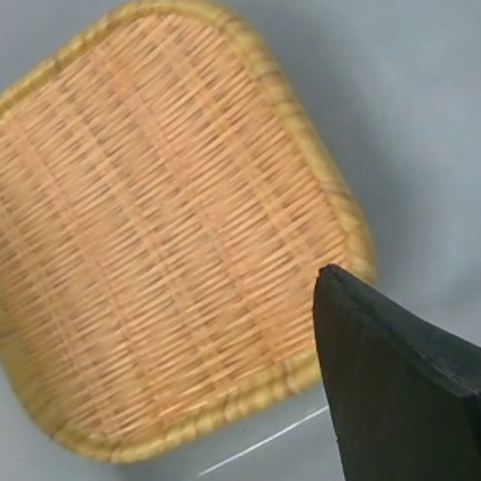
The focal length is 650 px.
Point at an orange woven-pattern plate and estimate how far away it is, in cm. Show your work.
Location: (155, 203)
Edge pixels: (61, 50), (243, 413)
Span in pixels = √((243 − 61)² + (413 − 50)²) = 406 px
True span ≈ 19.5 cm
Depth = focal length × true span / span in pixels = 650 × 19.5 / 406 = 31.2 cm
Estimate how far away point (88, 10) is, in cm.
36.3
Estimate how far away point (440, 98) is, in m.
0.30
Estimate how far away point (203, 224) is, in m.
0.31
